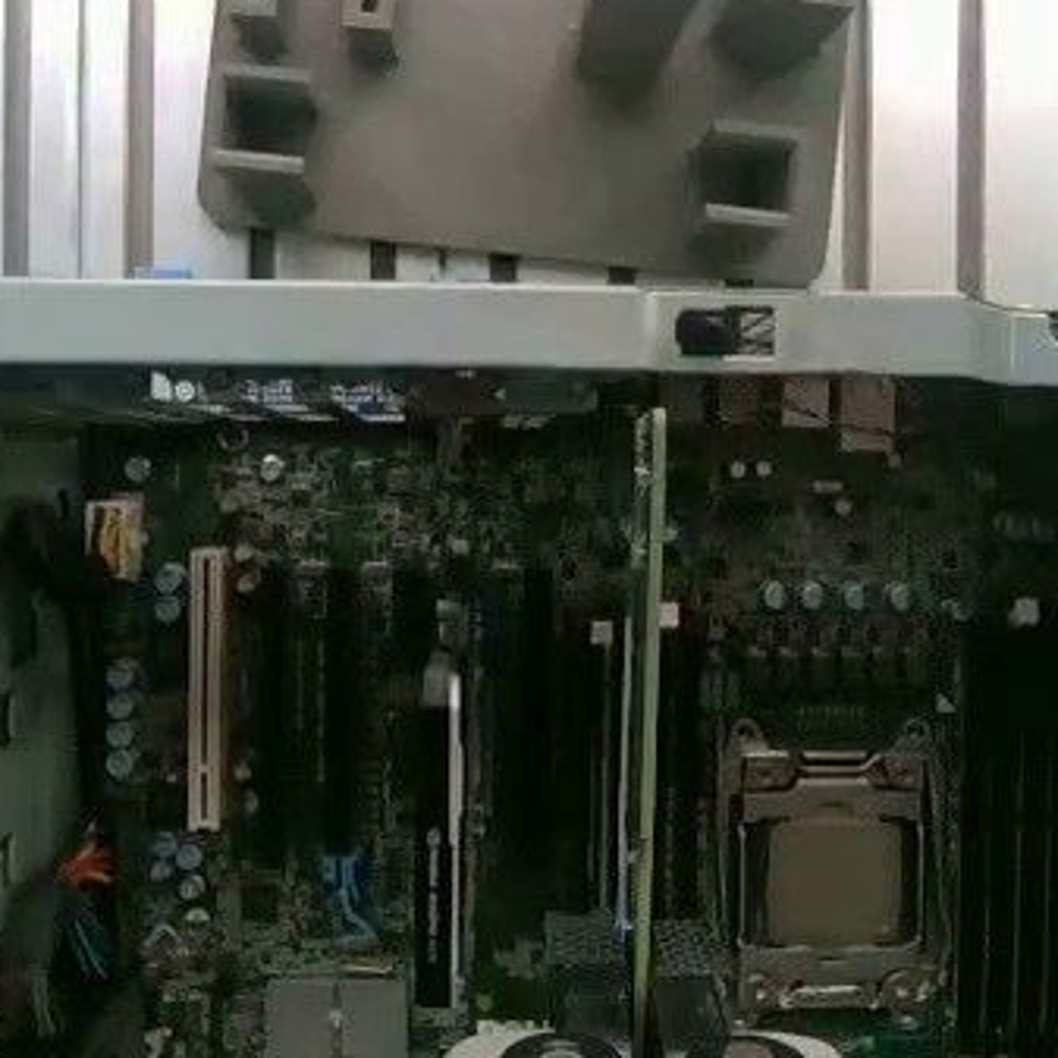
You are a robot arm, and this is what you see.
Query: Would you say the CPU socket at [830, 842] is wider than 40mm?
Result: yes
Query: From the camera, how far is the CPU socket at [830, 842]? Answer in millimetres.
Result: around 397mm
